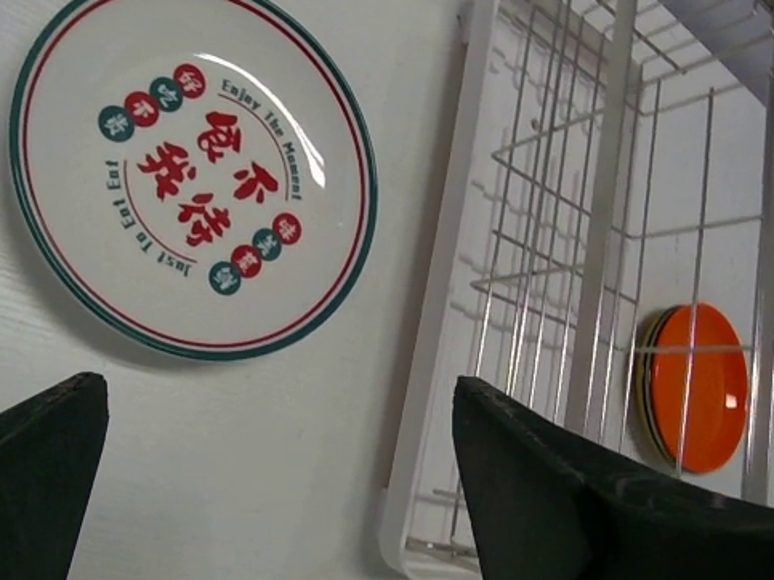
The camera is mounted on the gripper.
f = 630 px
[request] How much is the width of the white plate located at (x=194, y=164)?
[A] 0.199 m
[B] 0.632 m
[C] 0.112 m
[D] 0.354 m
[reply] A
[request] Next, the distance between the orange plate located at (x=715, y=428) and the white plate located at (x=194, y=164).
[A] 1.167 m
[B] 0.536 m
[C] 0.113 m
[D] 0.246 m
[reply] B
[request] Depth-wise, which is further back, the white plate located at (x=194, y=164) or the orange plate located at (x=715, y=428)?
[A] the white plate
[B] the orange plate
[reply] B
[request] Please tell me the depth of the rack as seen from the camera.
[A] 1.160 m
[B] 0.541 m
[C] 0.253 m
[reply] B
